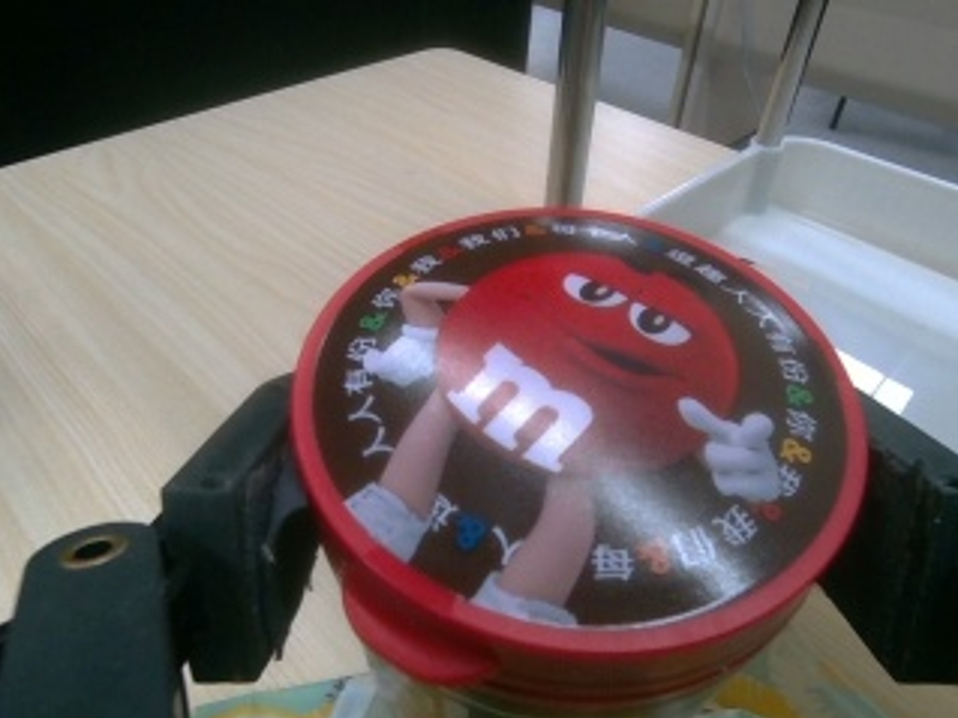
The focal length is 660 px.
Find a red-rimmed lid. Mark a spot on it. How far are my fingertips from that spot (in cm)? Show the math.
Where the fingertips would meet: at (539, 398), depth: about 11.2 cm
Red-rimmed lid: at (581, 434), depth: about 7.2 cm
Ahead = object depth - fingertip depth = 7.2 - 11.2 = -4.0 cm
Right of the fingertips: about 0.1 cm
Down from the fingertips: about 0.2 cm
Total distance = sqrt(ahead^2 + right^2 + down^2) = sqrt((-4.0)^2 + 0.1^2 + 0.2^2) = 4.0 cm
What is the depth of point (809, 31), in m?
0.289
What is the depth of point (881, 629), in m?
0.075
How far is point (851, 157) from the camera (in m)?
0.326
